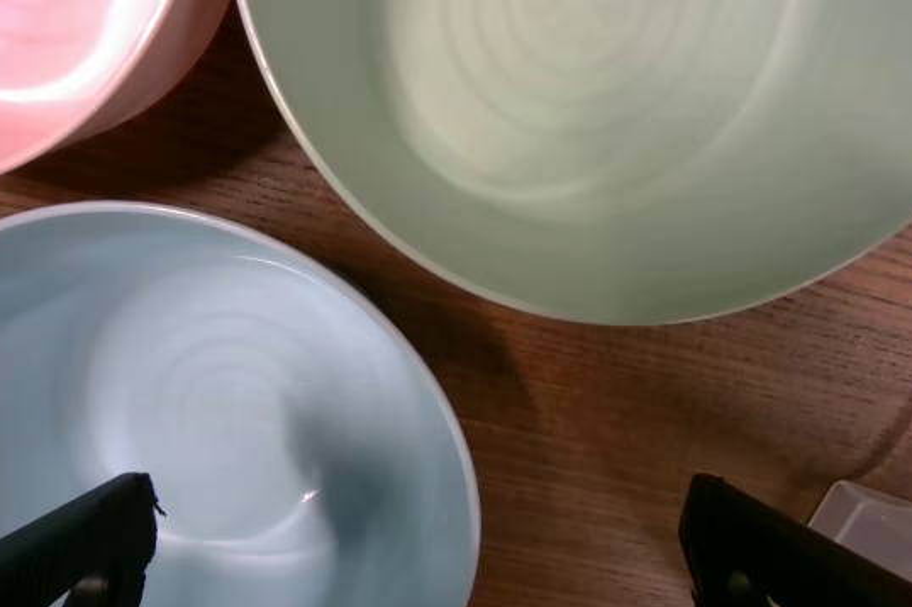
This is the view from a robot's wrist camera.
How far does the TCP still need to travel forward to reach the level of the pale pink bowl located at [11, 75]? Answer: 6.6 centimeters
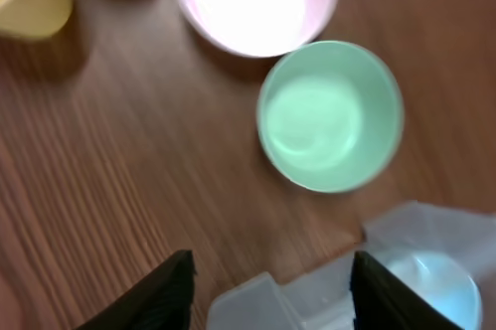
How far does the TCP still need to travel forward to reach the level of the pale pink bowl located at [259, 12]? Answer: 23.6 centimeters
